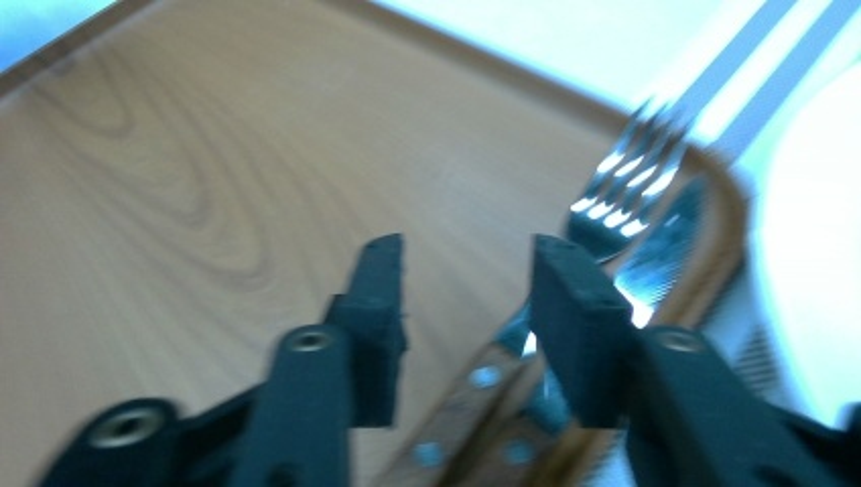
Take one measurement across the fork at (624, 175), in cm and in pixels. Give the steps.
True size ≈ 2.6 cm
Edge pixels: (601, 160), (659, 198)
Size in the image = √((659 − 601)² + (198 − 160)²) = 69 px
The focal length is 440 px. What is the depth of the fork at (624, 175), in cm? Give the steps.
Distance = focal length × true size ÷ size in the image = 440 × 2.6 ÷ 69 = 16.6 cm
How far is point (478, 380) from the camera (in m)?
0.14
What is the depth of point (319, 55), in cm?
24.1
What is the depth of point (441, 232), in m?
0.17
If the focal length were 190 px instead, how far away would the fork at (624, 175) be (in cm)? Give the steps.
Distance = focal length × true size ÷ size in the image = 190 × 2.6 ÷ 69 = 7.2 cm
